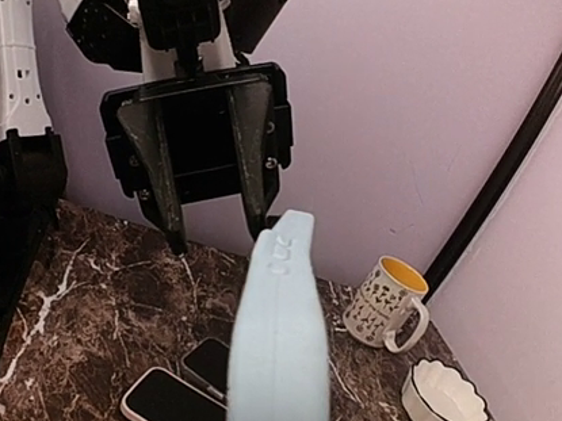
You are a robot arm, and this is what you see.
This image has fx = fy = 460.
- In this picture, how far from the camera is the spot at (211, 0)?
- 18.9 cm
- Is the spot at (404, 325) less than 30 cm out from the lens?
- no
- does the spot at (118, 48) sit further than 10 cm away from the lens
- yes
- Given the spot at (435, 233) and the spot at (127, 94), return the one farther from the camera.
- the spot at (435, 233)
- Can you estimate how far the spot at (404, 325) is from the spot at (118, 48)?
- 61.2 cm
